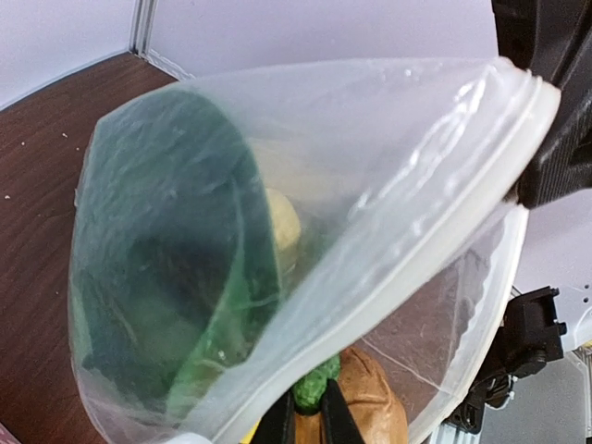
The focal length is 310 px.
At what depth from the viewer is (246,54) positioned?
1.442 ft

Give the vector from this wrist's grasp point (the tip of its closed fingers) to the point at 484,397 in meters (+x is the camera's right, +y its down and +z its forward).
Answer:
(0.242, 0.170, 0.238)

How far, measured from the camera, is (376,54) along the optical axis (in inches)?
14.56

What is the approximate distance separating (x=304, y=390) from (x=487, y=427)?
0.413 m

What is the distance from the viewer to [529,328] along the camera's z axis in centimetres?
26.5

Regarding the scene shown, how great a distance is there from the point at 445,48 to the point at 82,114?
19.27 inches

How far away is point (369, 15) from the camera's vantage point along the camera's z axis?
0.337m

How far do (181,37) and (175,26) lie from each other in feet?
0.086

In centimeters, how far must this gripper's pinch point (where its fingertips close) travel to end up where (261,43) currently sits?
47.8

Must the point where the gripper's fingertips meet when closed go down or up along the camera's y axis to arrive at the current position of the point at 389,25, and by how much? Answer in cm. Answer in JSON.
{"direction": "up", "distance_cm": 32.3}

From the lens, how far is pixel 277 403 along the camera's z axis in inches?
2.99

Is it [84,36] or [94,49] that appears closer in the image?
[84,36]

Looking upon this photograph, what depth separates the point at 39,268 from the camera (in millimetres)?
218

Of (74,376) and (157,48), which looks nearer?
(74,376)

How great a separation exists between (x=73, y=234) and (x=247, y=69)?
0.365 m

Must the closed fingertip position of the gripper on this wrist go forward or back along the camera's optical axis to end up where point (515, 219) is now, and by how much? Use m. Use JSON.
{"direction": "back", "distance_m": 0.031}

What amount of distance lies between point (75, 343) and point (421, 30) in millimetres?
508

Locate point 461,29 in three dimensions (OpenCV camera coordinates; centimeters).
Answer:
(19.8, -25.5, 30.0)

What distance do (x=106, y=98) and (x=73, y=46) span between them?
0.142 m

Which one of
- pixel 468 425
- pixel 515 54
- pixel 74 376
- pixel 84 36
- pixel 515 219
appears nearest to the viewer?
pixel 515 219

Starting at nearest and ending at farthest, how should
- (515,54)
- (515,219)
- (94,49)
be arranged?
(515,219) → (515,54) → (94,49)

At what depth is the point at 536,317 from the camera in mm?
268

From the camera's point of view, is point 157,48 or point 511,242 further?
point 157,48

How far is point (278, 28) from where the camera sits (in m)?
0.394

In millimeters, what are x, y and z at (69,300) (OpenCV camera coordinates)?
(-208, 61, 219)

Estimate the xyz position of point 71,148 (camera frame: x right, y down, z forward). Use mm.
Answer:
(-282, -101, 297)

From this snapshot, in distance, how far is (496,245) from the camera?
0.069m
